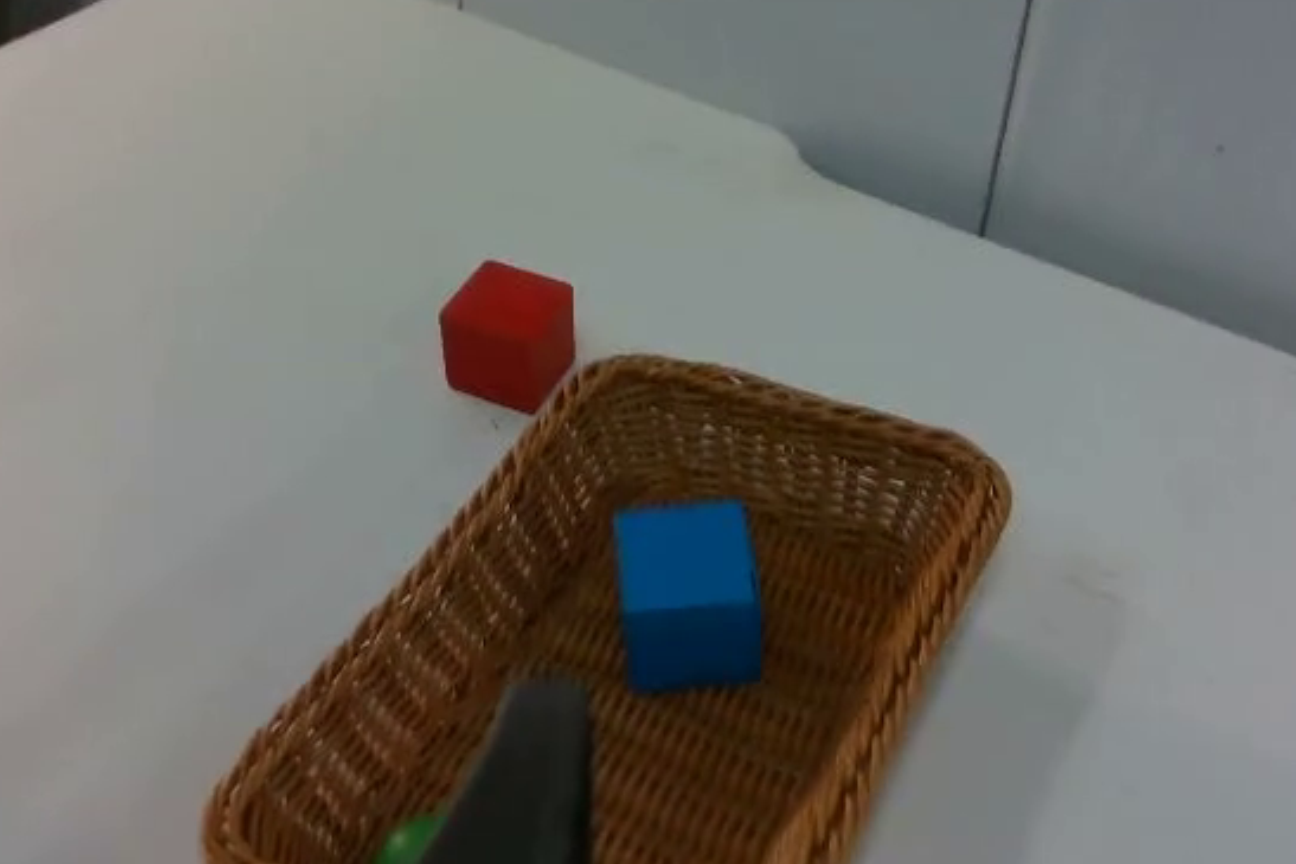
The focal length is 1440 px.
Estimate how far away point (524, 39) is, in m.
0.98
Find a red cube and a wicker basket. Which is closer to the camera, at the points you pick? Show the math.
Red cube: at (510, 325), depth ≈ 67.0 cm
Wicker basket: at (730, 794), depth ≈ 52.1 cm
Comparison: 52.1 < 67.0
Closer: wicker basket
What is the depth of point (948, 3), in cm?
76.7
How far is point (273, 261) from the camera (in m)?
0.79
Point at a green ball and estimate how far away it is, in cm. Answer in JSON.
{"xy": [389, 858], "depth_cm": 46.5}
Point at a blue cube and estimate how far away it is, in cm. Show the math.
Location: (690, 592)
Edge pixels: (681, 504), (698, 686)
Size in pixels = √((698 - 681)² + (686 - 504)²) = 183 px
Physical size ≈ 6.9 cm
Distance = focal length × physical size / size in pixels = 1440 × 6.9 / 183 = 54.3 cm
